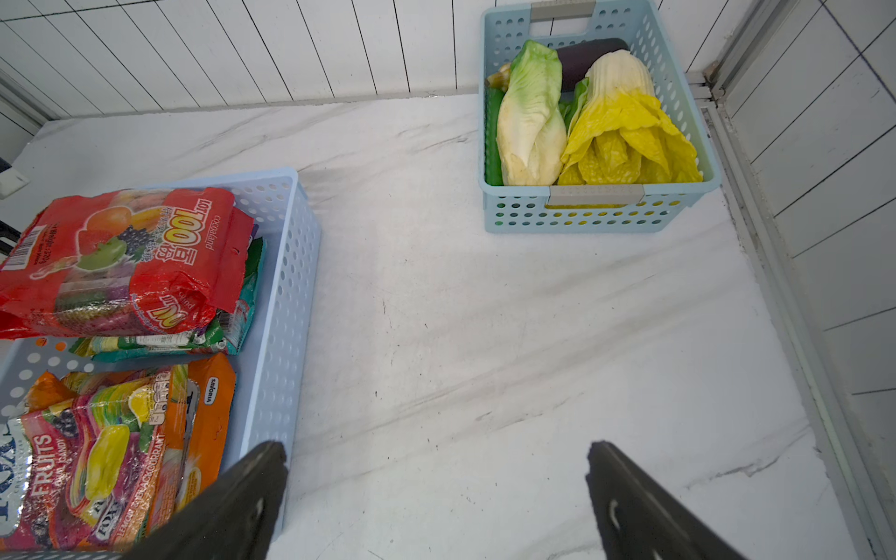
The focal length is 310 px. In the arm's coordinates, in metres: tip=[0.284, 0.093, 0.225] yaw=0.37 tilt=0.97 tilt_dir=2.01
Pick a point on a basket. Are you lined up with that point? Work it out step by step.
Basket: at (552, 208)
Where the gripper would land if lowered straight down: (460, 462)
Gap right in the image ~ 0.100 m
Gap up in the image ~ 0.210 m
Image right, in the arm's axes = (cos(yaw), sin(yaw)) = (cos(0.37), sin(0.37)) = (0.932, 0.362)
Image up, in the arm's axes = (-sin(yaw), cos(yaw)) = (-0.362, 0.932)
Move = gap right * image right + gap up * image up = 0.100 * (0.932, 0.362) + 0.210 * (-0.362, 0.932) = (0.017, 0.232) m
Target = tip + move = (0.284, 0.093) + (0.017, 0.232) = (0.301, 0.325) m
Distance to move = sqrt(0.017**2 + 0.232**2) = 0.233 m
Lined up (within 0.02 m)? 0.233 >= 0.02, so no
